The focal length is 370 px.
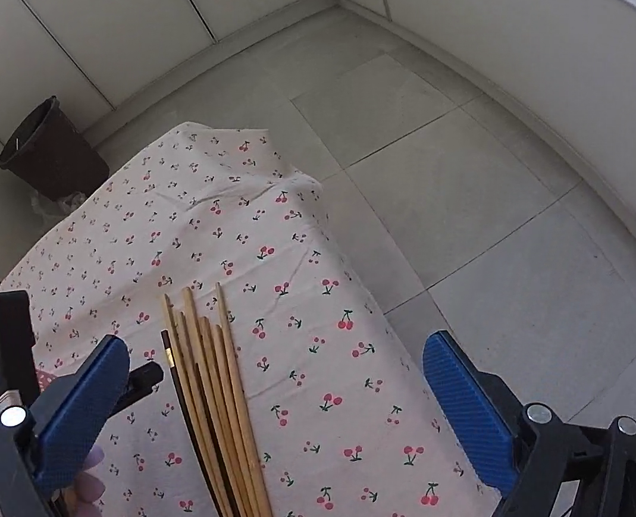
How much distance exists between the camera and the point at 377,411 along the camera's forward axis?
25.2 centimetres

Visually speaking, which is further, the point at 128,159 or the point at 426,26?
the point at 128,159

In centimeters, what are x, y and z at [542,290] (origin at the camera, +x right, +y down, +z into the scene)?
(35.2, 5.4, 49.4)

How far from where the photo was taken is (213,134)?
482 millimetres

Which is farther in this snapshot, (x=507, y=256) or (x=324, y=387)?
(x=507, y=256)

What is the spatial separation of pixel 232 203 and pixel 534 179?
0.534 m

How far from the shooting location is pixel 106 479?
275mm

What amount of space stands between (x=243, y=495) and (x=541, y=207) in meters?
0.606

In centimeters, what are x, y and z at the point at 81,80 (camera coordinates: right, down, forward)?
(-72.6, -55.2, 86.7)

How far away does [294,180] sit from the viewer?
1.375 feet

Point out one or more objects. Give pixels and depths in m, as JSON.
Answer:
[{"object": "brown bin", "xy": [58, 153], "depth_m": 0.780}]

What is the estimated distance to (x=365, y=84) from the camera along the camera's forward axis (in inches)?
32.37

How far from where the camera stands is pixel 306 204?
15.17 inches

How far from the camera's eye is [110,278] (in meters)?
0.385

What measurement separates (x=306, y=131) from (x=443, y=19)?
40.1 cm

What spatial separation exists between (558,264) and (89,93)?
51.23 inches

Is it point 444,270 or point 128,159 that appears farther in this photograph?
point 128,159

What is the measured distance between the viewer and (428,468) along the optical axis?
22.1 cm
